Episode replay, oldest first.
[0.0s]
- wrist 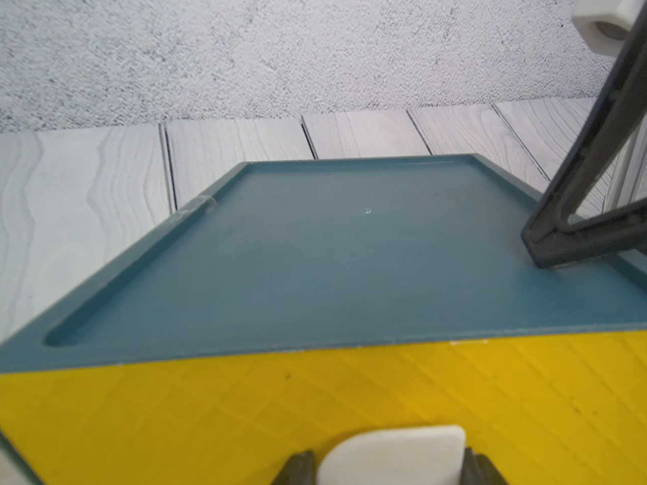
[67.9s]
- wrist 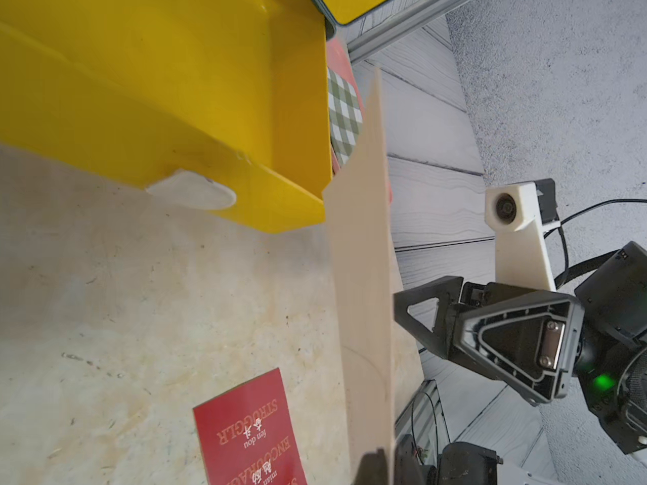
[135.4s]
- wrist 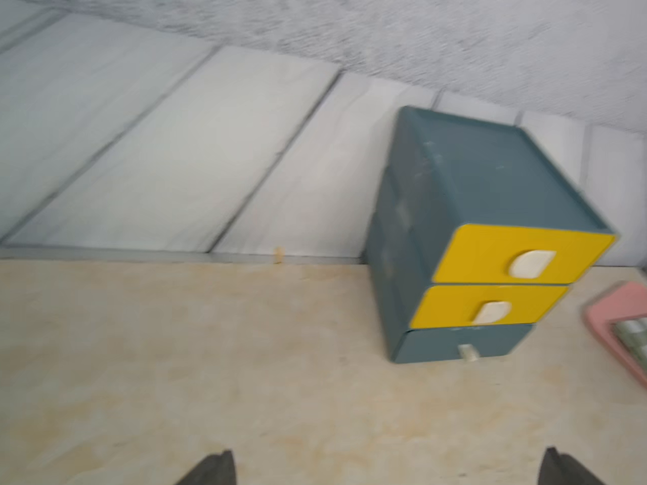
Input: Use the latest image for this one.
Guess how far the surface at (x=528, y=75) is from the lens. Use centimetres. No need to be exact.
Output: About 41 cm.
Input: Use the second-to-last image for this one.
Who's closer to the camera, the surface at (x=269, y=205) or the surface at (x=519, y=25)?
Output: The surface at (x=269, y=205).
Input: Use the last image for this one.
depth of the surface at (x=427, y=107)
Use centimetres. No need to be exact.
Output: About 42 cm.
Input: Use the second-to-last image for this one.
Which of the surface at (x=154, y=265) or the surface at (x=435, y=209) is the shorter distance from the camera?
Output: The surface at (x=154, y=265).
